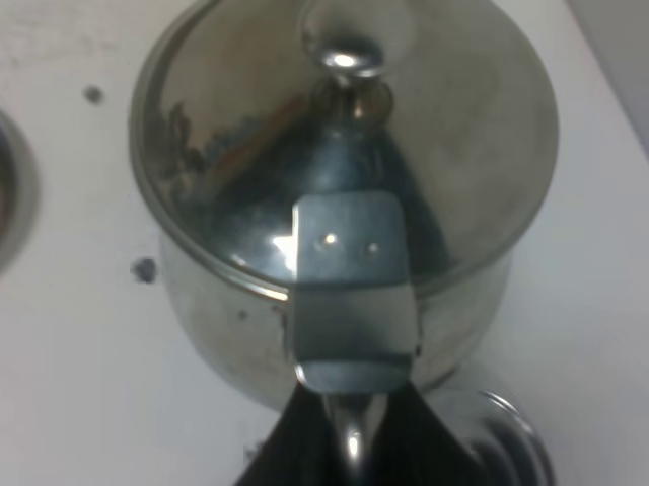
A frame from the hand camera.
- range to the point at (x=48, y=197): 24 cm
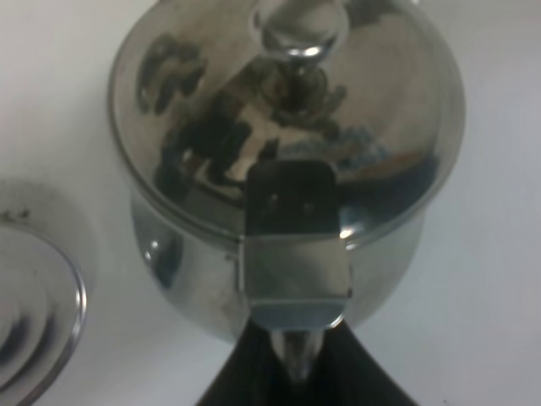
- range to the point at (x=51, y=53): 18 cm
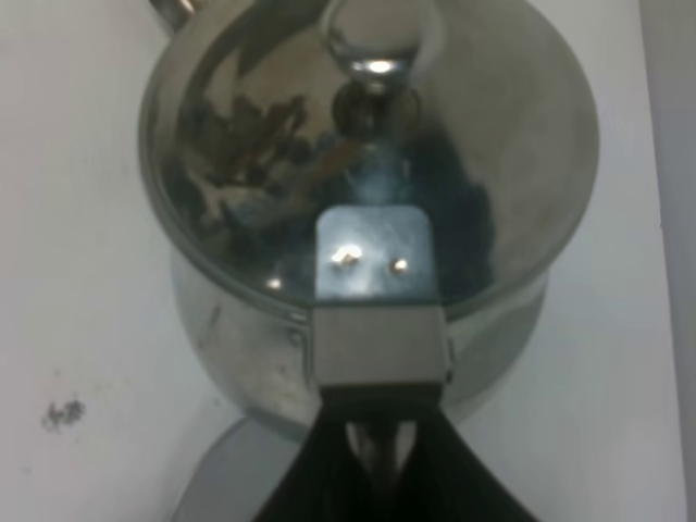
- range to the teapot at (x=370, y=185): 12 cm
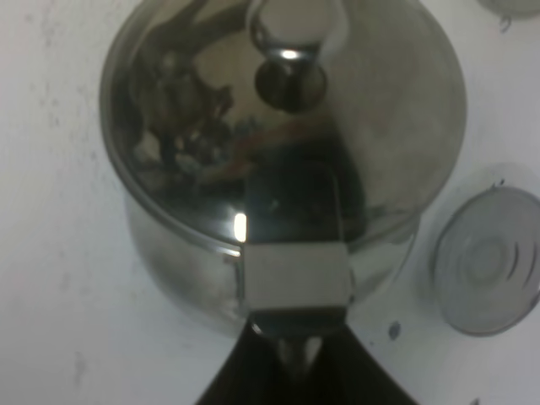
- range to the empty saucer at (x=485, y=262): 32 cm
